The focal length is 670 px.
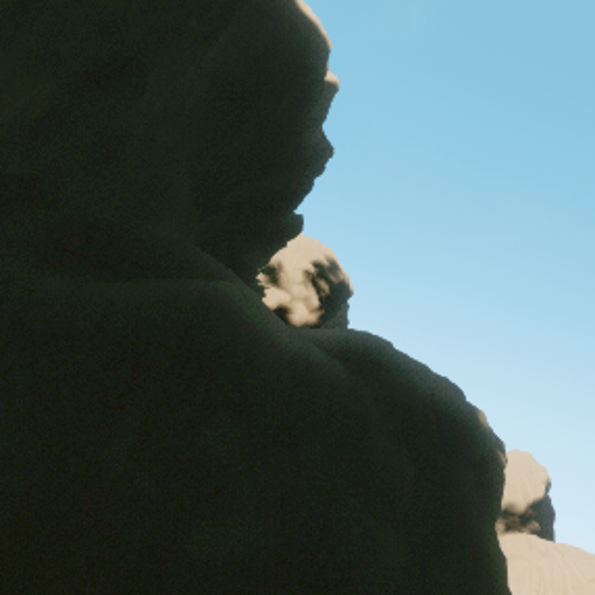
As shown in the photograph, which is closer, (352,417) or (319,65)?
(352,417)

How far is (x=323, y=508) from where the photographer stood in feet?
79.6

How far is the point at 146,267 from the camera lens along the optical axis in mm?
30585

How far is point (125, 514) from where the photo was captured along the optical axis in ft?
79.2

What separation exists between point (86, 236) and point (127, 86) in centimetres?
656

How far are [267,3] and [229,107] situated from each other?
20.8 ft

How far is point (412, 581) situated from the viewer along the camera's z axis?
80.5 ft

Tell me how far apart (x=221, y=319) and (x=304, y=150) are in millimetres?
17120

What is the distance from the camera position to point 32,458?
74.0ft

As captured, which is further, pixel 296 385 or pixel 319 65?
pixel 319 65

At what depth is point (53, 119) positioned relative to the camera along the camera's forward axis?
27.4m

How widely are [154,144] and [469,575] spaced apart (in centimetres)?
2188

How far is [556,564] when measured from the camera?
77868mm

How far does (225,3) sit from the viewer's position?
33.1 meters

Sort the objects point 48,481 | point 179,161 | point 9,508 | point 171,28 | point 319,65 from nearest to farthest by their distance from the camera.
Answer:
point 9,508 < point 48,481 < point 171,28 < point 179,161 < point 319,65

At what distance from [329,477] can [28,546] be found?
9720 mm

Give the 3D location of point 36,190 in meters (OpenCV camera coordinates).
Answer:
(-10.10, -4.41, 27.63)

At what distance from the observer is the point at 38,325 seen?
24660 millimetres

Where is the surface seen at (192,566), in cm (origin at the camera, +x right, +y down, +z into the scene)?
(-316, 847, 2318)

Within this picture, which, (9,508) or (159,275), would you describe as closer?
(9,508)

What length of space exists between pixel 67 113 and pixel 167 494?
595 inches

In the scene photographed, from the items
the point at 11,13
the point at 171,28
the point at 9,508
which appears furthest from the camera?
the point at 171,28

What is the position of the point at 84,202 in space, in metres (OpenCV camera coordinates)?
(-8.91, -4.23, 29.69)
